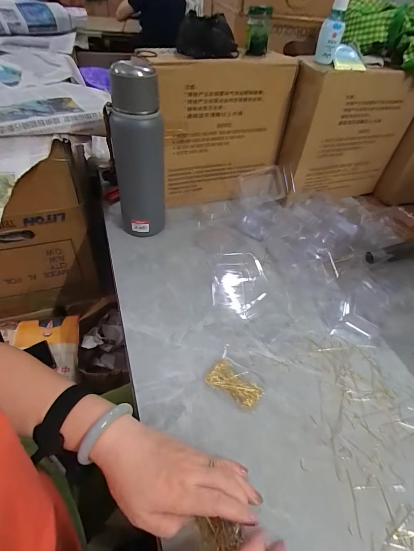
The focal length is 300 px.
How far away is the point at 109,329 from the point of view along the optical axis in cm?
80.1

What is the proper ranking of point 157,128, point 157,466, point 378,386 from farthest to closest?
point 157,128 > point 378,386 > point 157,466

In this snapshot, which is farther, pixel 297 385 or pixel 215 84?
pixel 215 84

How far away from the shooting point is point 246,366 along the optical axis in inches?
16.20

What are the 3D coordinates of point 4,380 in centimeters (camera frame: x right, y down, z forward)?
(-21.3, 11.1, 31.8)

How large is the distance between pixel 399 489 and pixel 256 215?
1.664ft

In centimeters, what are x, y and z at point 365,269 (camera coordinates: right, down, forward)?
(29.4, -1.2, 56.0)

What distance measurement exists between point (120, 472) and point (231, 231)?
46.3cm

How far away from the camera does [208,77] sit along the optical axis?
1.700ft

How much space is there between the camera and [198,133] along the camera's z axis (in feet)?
1.913

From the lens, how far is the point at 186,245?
0.588 metres

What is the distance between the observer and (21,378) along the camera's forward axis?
32.7 cm

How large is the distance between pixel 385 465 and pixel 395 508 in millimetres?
39

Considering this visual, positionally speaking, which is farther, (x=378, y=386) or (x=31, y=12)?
(x=31, y=12)

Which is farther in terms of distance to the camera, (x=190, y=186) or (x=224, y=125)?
(x=190, y=186)

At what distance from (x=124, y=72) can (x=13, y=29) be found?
1.210 metres

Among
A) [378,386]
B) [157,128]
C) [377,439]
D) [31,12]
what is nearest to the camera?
[377,439]

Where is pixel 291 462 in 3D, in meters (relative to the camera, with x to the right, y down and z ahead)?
(0.095, 0.209, 0.338)

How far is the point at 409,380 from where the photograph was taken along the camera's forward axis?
424 mm

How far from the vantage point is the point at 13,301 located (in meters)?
0.786

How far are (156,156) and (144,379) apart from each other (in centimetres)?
35.0

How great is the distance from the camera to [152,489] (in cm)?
26.9

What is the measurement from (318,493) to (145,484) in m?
0.184
